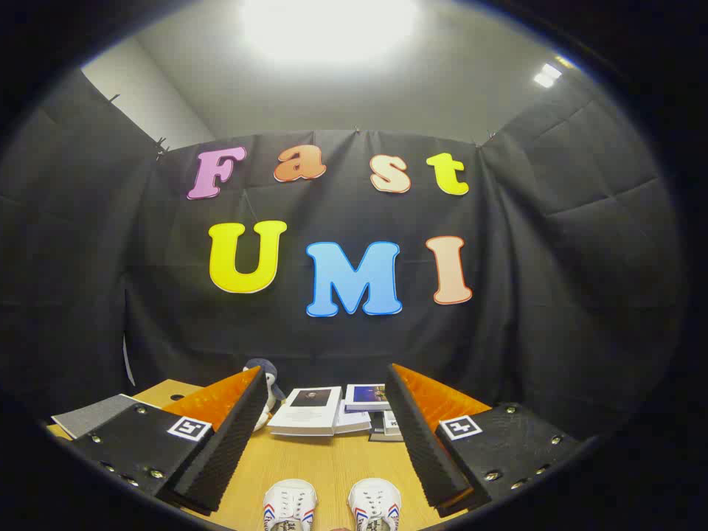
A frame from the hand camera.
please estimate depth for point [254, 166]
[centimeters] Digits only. 98.4
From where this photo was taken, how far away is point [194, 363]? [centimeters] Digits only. 76.0
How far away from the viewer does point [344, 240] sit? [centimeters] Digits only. 93.6
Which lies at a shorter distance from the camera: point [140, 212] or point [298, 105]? point [140, 212]
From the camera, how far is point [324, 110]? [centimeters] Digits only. 204.3
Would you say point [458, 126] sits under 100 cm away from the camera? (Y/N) N
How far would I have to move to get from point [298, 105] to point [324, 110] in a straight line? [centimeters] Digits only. 28.0
